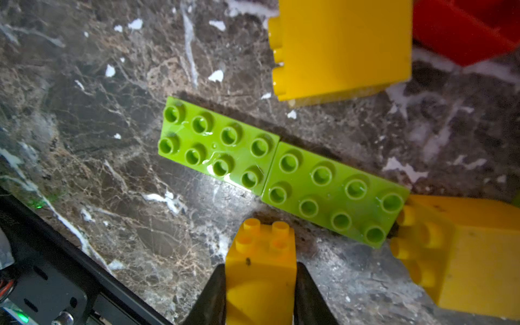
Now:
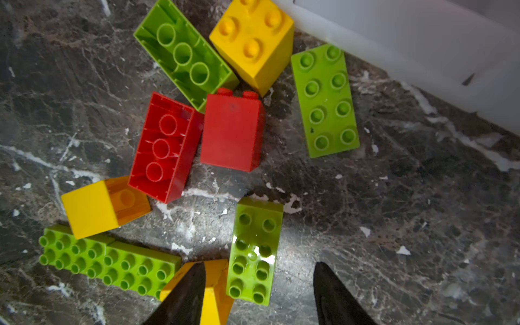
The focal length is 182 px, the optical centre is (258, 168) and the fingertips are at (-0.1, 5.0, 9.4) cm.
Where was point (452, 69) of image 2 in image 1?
out of view
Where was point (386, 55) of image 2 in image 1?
out of view
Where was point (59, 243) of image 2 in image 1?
[199, 122]
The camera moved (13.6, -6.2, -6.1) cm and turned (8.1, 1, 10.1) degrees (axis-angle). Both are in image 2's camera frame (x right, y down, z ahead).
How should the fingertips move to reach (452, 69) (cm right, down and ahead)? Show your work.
Same point in image 1: out of view, so can't triangulate
Depth: about 8.2 cm
Right of the camera: about 8.8 cm
Down from the camera: about -4.2 cm
Offset = (right, down, depth) - fingertips = (8.8, -4.2, 8.2) - (-0.1, 5.0, 9.4) = (8.9, -9.2, -1.2) cm
Would closing now pinch that exact spot? no
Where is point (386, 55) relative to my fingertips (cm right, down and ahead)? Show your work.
Same point in image 1: out of view, so can't triangulate
Depth: about 8.9 cm
Right of the camera: about 6.3 cm
Down from the camera: about -5.2 cm
Offset = (right, down, depth) - fingertips = (6.3, -5.2, 8.9) - (-0.1, 5.0, 9.4) = (6.4, -10.2, -0.5) cm
Would closing now pinch that exact spot? no
